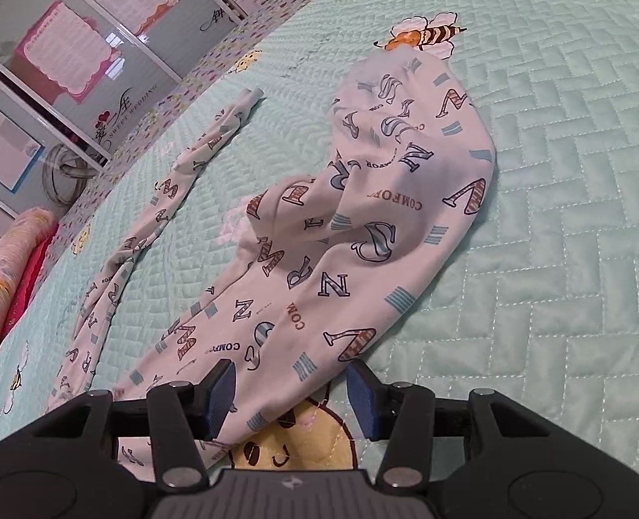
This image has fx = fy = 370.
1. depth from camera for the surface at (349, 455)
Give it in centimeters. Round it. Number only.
14
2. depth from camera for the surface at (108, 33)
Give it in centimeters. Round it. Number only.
175
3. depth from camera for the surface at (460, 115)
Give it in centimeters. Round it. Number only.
20
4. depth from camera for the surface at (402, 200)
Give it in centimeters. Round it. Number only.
17
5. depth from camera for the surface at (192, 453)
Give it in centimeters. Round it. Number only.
6
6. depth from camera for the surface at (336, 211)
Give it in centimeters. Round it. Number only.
19
